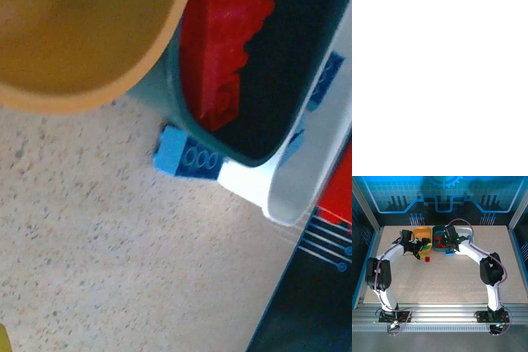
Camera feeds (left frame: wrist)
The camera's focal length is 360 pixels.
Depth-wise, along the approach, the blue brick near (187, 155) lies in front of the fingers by 17.4 centimetres.
